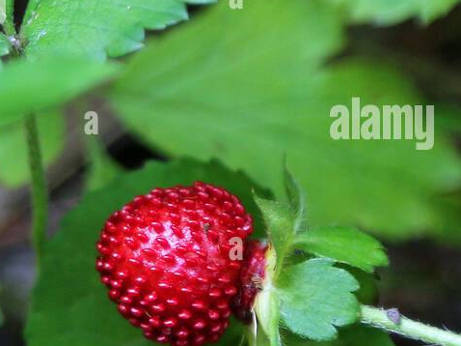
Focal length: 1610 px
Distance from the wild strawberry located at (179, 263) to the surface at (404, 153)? 63 mm.
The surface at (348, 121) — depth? 178 mm.
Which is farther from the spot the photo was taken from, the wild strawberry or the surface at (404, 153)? The surface at (404, 153).
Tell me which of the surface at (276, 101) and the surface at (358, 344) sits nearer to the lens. The surface at (358, 344).
